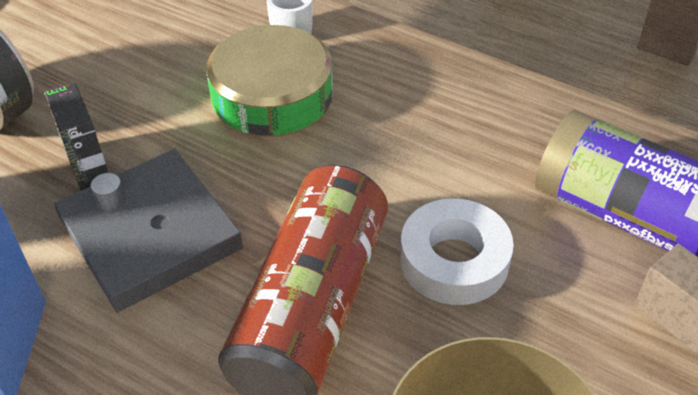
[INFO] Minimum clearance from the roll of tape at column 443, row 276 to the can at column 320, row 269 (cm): 1.2 cm
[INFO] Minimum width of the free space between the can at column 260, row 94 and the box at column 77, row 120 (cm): 8.2 cm
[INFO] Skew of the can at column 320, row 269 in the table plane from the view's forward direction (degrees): 18 deg
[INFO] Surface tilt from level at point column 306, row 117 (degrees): 90 deg
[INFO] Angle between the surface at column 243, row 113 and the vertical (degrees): 0 deg
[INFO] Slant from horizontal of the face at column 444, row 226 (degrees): 90 deg
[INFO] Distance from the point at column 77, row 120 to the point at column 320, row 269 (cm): 18.4 cm
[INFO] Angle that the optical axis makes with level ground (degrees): 48 deg
